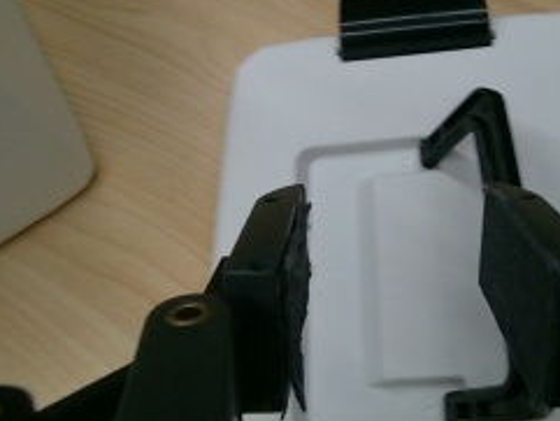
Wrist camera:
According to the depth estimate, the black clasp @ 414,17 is 21.2 cm from the camera.
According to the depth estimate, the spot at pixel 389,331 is 18.3 cm from the camera.
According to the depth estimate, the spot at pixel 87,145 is 28.0 cm from the camera.
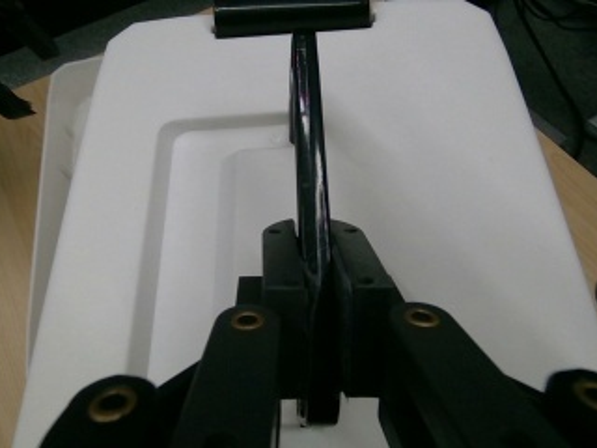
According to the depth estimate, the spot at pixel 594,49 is 140.7 cm from the camera.
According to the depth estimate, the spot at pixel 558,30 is 144.8 cm from the camera.
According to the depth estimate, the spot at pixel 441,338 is 6.6 cm from the camera.
